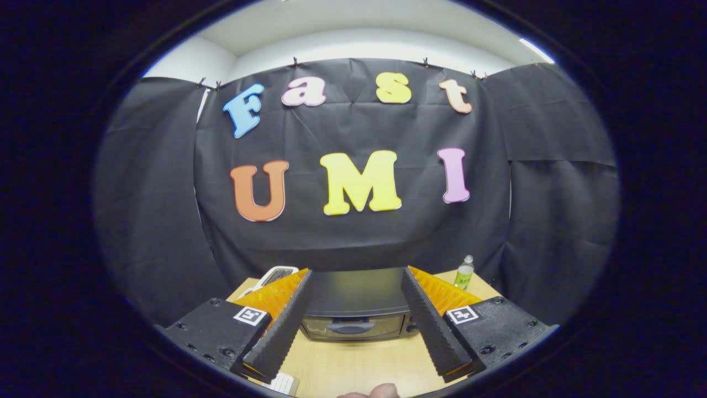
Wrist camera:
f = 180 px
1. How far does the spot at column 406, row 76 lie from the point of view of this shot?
765mm, roughly.
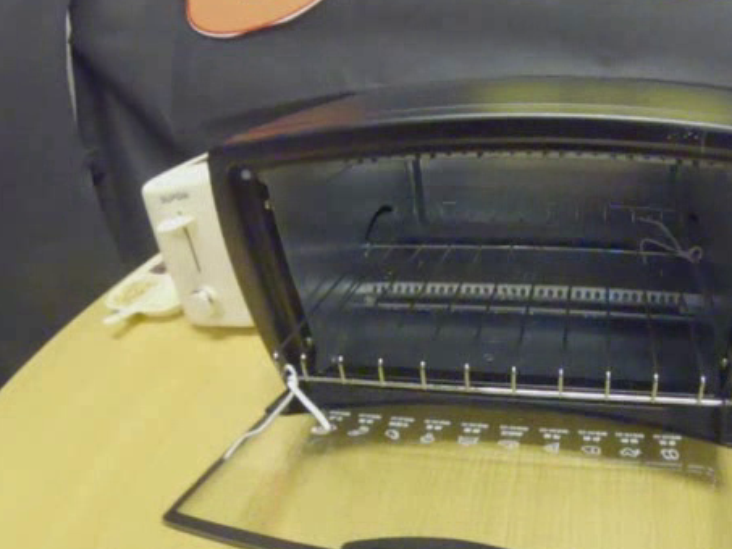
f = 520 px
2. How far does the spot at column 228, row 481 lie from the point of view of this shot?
283mm, roughly.
